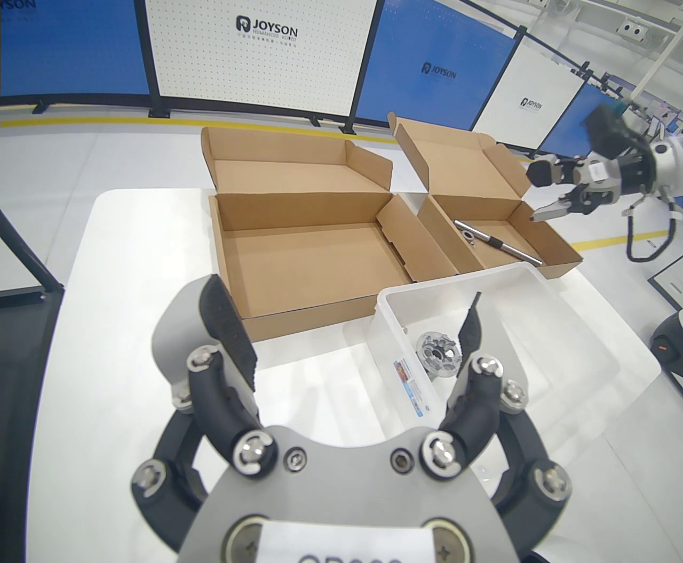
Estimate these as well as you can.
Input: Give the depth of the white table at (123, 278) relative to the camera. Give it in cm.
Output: 34.4 cm
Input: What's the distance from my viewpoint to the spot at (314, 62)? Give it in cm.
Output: 172.5 cm
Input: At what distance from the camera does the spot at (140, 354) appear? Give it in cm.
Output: 29.0 cm
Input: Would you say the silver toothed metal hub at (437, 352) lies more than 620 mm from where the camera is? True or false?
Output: false
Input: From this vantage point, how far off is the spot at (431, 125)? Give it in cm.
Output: 65.5 cm
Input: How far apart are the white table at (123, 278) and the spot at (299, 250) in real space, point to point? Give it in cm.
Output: 25.9 cm
